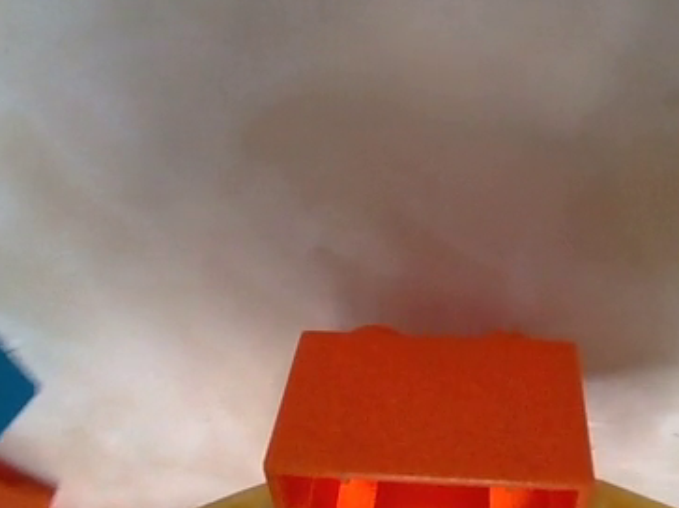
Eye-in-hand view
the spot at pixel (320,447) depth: 3.2 in
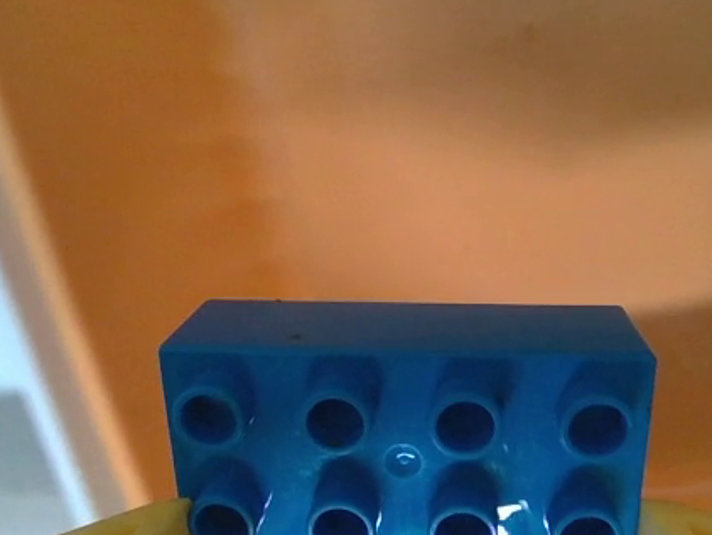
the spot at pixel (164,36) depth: 6.0 in
